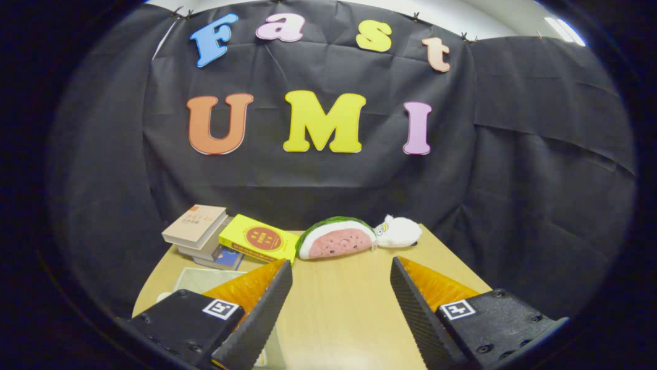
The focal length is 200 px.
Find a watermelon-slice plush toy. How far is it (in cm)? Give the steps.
Pixel: (340, 235)
Opposite edges: (296, 242), (373, 230)
Apparent span = √((373 − 296)² + (242 − 230)²) = 78 px
True span ≈ 28.0 cm
Depth = focal length × true span ÷ apparent span = 200 × 28.0 ÷ 78 = 71.8 cm
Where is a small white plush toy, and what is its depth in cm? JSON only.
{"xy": [397, 232], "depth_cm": 71.9}
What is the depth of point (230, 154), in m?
0.784
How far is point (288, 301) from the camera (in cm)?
43.9
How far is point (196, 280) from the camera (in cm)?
30.1
